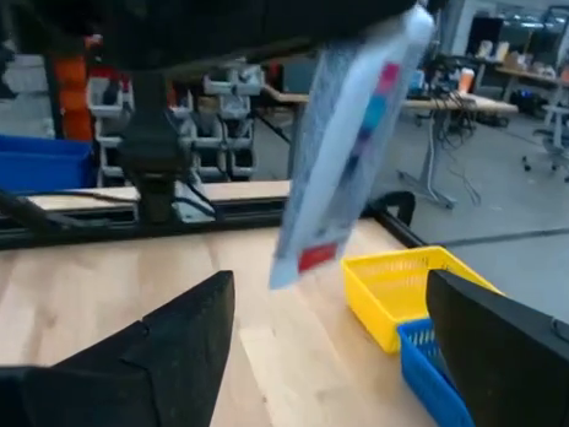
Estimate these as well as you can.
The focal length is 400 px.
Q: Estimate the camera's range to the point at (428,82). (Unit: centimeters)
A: ~280.5 cm
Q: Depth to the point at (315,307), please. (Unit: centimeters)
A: ~46.9 cm
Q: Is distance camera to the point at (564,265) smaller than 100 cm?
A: No
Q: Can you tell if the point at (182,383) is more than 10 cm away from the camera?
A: No
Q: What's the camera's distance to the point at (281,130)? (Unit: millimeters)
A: ~3899 mm
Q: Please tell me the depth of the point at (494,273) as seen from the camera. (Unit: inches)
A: ~87.3 in
